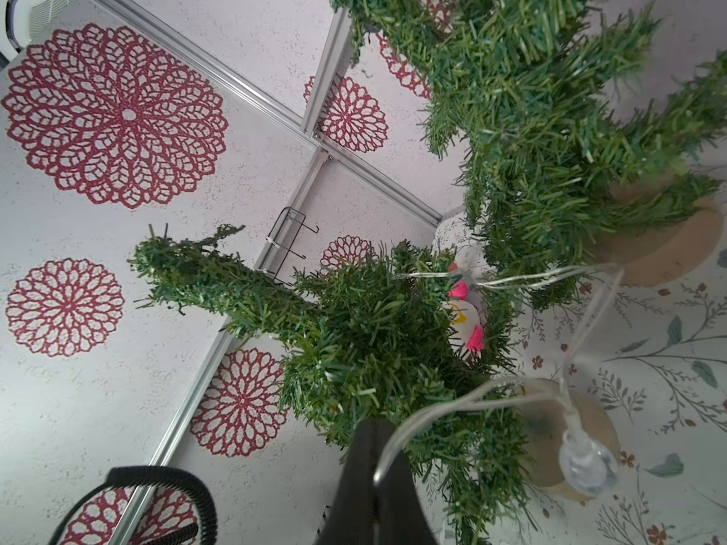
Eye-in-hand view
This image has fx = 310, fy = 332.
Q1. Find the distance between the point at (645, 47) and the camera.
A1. 170 millimeters

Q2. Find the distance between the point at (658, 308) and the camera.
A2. 291 millimeters

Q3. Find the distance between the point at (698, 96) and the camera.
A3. 194 millimeters

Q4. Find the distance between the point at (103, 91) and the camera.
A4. 651 millimeters

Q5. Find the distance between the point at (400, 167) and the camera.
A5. 776 millimeters

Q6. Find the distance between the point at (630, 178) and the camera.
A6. 209 millimeters

